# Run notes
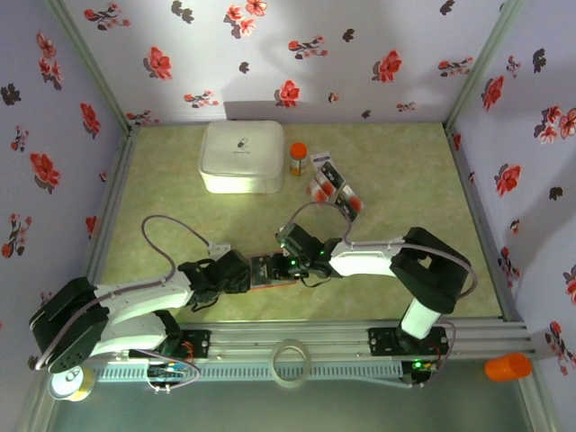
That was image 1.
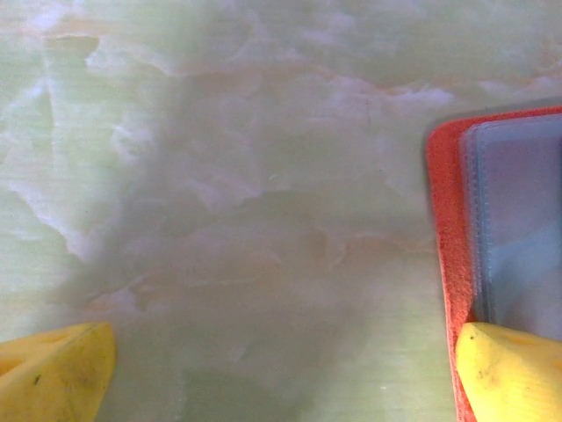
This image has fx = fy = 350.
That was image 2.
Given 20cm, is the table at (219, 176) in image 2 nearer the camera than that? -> Yes.
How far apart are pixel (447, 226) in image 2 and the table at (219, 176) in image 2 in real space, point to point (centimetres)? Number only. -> 6.5
